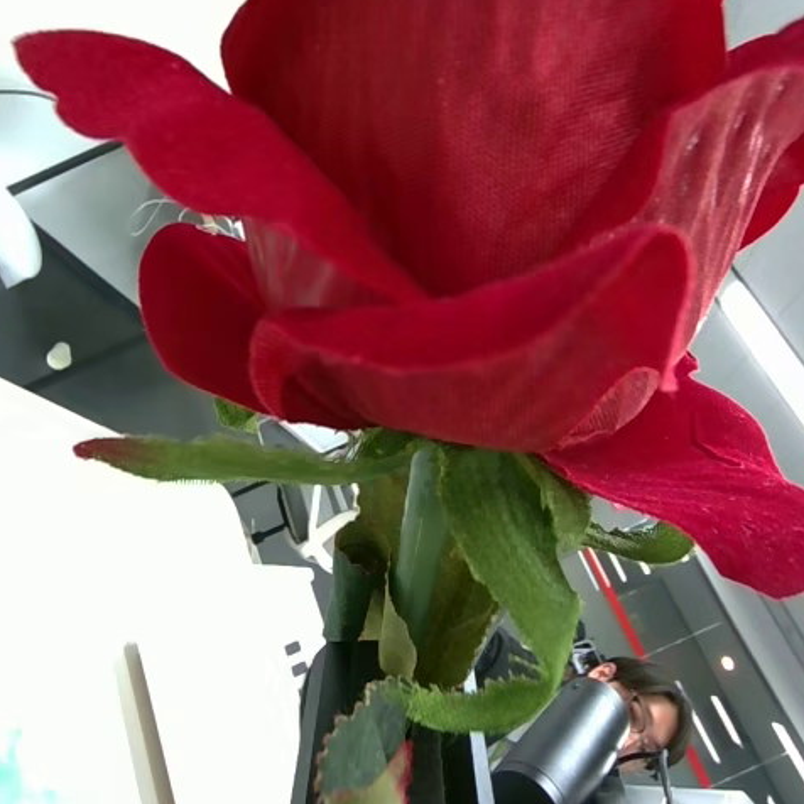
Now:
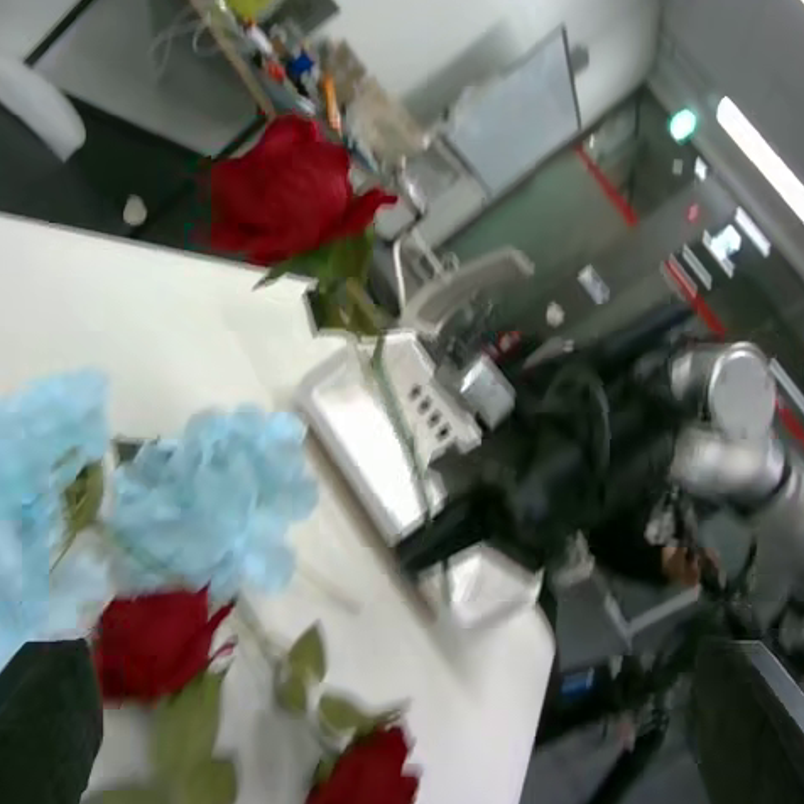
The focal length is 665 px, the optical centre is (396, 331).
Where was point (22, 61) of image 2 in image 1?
[7, 186]
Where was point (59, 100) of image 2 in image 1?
[28, 230]
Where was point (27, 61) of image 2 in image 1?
[13, 188]
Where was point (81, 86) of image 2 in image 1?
[57, 226]
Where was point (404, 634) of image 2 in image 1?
out of view
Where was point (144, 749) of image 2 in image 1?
out of view
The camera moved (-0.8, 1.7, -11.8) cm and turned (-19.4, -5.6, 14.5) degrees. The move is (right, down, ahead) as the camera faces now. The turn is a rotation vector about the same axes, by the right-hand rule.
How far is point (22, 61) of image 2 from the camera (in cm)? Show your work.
In image 1: (7, 186)
Lens distortion: small
Corrected for the turn = (7, 186) rotated by (19.4, 5.6, -14.5) degrees = (-2, 47)
Shift in x = -2 - 22 = -24 px
Pixels from centre = -2 - 396 = -398 px
Depth = (focal length × move right - pixels from centre × move ahead) / shift = (665 × (-0.8) - (-398) × (-11.8)) / (-24) = (-532 - 4696.4) / (-24) = -5228.4 / (-24) = 217.8 cm
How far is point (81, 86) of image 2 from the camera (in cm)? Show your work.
In image 1: (57, 226)
Lens distortion: small
Corrected for the turn = (57, 226) rotated by (19.4, 5.6, -14.5) degrees = (63, 76)
Shift in x = 63 - 81 = -18 px
Pixels from centre = 63 - 396 = -333 px
Depth = (focal length × move right - pixels from centre × move ahead) / shift = (665 × (-0.8) - (-333) × (-11.8)) / (-18) = (-532 - 3929.4) / (-18) = -4461.4 / (-18) = 247.9 cm
